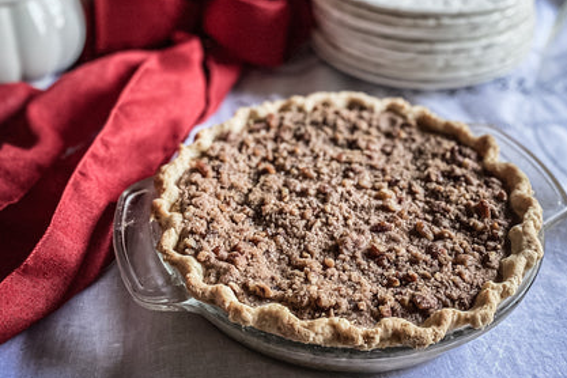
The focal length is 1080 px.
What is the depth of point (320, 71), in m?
0.941
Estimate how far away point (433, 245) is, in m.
0.728
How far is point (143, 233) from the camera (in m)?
0.735
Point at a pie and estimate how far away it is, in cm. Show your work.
Location: (348, 220)
Opposite edges: (152, 204), (539, 237)
Span in pixels = √((539 - 152)² + (237 - 204)²) = 388 px
Physical span ≈ 26.6 cm
Depth = focal length × physical span / span in pixels = 1080 × 26.6 / 388 = 74.0 cm
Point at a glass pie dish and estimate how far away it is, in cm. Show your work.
Location: (174, 291)
Opposite edges: (129, 291), (537, 267)
Span in pixels = √((537 - 129)² + (291 - 267)²) = 409 px
Physical span ≈ 26.7 cm
Depth = focal length × physical span / span in pixels = 1080 × 26.7 / 409 = 70.5 cm
